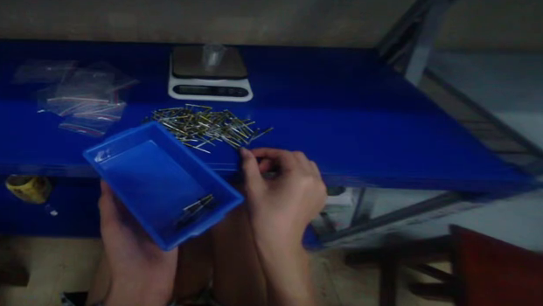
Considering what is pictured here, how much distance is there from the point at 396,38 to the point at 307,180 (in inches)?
21.01

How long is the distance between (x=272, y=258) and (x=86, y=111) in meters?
0.321

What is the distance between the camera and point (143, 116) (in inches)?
14.67

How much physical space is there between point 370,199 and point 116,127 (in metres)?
0.617

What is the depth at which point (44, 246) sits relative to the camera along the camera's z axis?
833 mm

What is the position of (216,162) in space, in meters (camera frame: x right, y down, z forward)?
(-0.065, 0.018, 0.363)

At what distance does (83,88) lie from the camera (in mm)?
360

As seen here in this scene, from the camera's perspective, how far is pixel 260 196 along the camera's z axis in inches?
13.04

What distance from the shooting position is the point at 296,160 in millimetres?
352

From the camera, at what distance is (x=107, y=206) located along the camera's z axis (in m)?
0.248

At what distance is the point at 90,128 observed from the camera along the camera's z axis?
324mm

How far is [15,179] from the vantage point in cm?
58.4

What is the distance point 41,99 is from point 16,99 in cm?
28.6

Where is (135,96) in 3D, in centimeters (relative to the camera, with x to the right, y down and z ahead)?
(-19.9, -11.3, 39.0)

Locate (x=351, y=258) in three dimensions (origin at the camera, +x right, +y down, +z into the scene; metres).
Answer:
(0.210, 0.420, 1.114)

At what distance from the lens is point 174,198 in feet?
1.017
